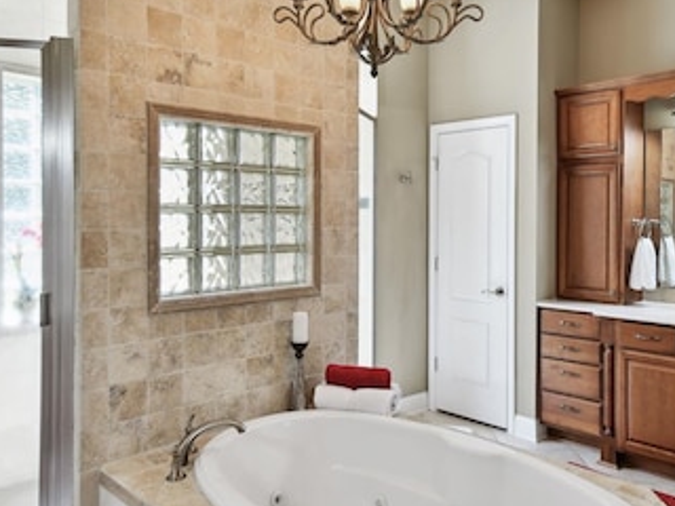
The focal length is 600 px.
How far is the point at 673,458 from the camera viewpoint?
120 inches

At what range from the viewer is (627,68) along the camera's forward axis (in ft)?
12.0

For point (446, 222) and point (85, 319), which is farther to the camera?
point (446, 222)

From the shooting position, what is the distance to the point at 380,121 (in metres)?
4.06

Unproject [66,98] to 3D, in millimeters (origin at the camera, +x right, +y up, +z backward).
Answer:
(-984, 579, -2353)

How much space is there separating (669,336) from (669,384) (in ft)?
0.84

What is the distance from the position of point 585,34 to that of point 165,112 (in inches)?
114

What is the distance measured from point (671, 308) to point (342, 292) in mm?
2025

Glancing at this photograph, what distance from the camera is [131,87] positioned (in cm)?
244

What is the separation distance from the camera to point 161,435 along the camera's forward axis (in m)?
2.56

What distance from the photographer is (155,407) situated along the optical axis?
2.54 m

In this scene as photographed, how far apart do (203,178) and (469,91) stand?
2.18 m

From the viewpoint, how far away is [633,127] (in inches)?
139

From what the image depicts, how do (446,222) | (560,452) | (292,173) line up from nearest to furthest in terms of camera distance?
(292,173) → (560,452) → (446,222)

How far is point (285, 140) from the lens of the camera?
9.47 ft

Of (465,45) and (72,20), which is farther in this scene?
(465,45)

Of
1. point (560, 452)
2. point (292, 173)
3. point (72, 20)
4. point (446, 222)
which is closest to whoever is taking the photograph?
point (72, 20)

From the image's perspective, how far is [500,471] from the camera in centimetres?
214

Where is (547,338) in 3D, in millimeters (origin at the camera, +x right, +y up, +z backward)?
(1322, -531, -3633)

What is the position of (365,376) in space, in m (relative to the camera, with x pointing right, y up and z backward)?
(0.15, -0.57, -2.80)

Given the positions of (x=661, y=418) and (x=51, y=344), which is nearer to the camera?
(x=51, y=344)

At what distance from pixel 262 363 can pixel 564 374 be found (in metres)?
1.88

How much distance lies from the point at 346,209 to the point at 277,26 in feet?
3.08
